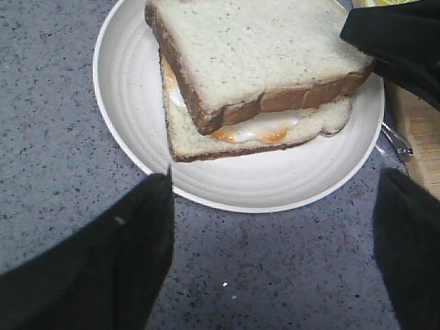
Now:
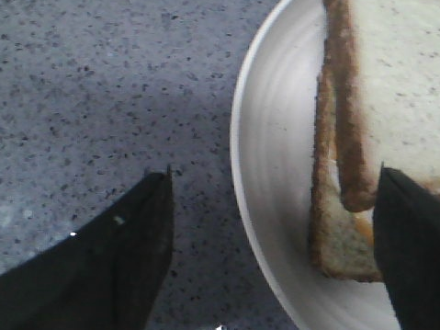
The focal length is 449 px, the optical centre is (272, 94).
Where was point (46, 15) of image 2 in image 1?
out of view
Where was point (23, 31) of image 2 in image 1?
out of view
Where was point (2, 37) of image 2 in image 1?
out of view
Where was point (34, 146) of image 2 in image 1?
out of view
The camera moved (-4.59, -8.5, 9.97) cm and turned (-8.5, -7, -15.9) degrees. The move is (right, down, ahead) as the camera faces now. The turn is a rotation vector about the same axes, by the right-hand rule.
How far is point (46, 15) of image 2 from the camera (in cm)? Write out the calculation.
Same point in image 1: out of view, so can't triangulate
Estimated depth ≈ 19.9 cm
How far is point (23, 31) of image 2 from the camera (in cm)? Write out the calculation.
Same point in image 1: out of view, so can't triangulate
Estimated depth ≈ 19.5 cm
